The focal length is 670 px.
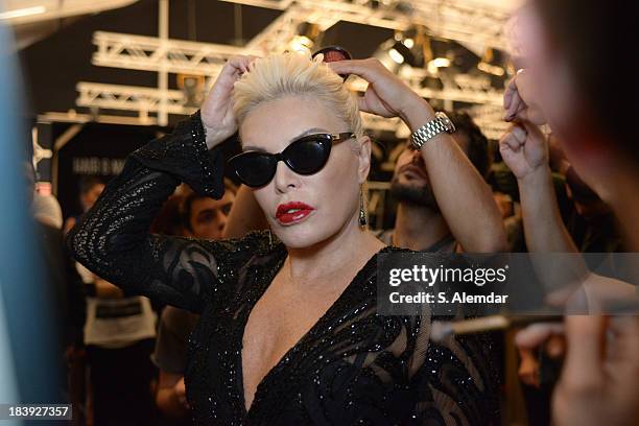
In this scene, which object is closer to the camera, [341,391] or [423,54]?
[341,391]

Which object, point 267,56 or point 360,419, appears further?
point 267,56

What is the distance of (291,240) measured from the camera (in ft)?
3.31

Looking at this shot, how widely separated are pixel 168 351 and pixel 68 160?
66 centimetres

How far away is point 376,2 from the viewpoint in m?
2.17

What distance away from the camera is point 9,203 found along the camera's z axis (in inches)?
50.9

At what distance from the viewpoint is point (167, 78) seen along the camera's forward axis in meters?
2.95

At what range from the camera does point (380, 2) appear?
84.4 inches

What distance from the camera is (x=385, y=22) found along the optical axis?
2.06 m

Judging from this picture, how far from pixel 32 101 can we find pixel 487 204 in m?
1.28

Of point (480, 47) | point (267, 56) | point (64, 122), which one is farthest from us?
point (64, 122)

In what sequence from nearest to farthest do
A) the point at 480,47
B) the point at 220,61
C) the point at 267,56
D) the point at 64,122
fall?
the point at 267,56 < the point at 480,47 < the point at 64,122 < the point at 220,61

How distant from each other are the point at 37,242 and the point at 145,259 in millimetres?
407

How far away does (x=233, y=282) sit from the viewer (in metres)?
1.17

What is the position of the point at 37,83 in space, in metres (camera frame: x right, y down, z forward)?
(-0.98, -0.45, 2.31)

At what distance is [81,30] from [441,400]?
2.07 meters

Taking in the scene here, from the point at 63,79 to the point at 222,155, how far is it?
1.56m

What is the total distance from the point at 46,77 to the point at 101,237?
1.47 meters

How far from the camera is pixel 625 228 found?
17.2 inches

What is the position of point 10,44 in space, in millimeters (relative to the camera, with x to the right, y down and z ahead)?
(-663, -362, 1429)

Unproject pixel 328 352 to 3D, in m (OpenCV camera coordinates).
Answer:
(0.01, 0.20, 0.95)

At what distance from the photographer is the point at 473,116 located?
1.81 metres

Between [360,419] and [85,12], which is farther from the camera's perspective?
[85,12]
